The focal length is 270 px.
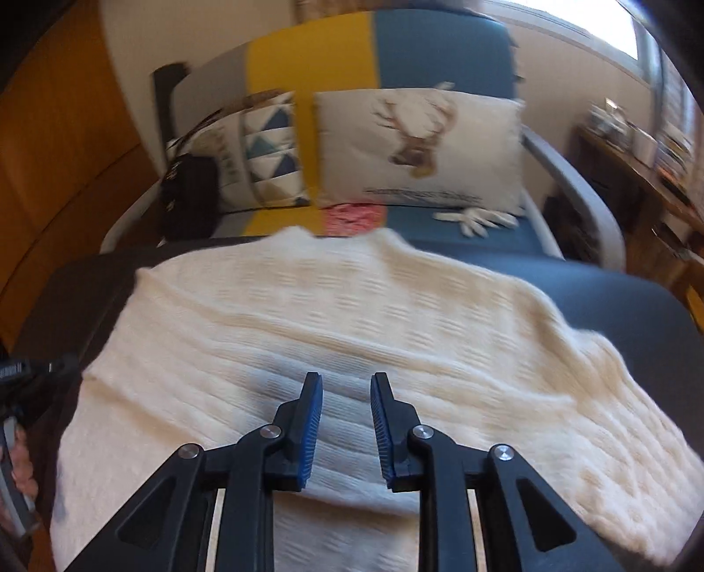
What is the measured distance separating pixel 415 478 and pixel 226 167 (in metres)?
0.735

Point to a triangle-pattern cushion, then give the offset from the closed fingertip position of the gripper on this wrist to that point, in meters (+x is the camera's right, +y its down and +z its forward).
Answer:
[269,154], offset (-0.200, -0.406, 0.443)

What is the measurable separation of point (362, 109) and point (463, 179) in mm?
276

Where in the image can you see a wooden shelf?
[638,176]

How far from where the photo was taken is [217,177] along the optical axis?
0.611 metres

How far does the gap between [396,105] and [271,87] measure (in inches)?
13.38

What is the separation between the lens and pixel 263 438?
73 millimetres

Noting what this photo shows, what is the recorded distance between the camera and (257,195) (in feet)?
2.120

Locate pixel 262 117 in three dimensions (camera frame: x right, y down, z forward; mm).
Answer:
(-210, -450, 511)

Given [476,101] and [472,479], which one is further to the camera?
[476,101]

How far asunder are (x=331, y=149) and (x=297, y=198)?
0.172 meters

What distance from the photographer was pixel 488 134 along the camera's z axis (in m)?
0.462

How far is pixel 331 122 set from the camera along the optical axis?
0.503 meters

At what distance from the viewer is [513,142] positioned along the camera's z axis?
46.9 cm

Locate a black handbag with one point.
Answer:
(189, 194)

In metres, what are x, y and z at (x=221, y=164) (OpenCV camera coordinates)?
(-0.331, -0.362, 0.574)

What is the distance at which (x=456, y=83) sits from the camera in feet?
1.405

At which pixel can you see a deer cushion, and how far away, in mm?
[418, 150], 509 mm

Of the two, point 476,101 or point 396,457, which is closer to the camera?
point 396,457

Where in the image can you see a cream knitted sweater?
(352,317)

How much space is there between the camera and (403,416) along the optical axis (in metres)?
0.088
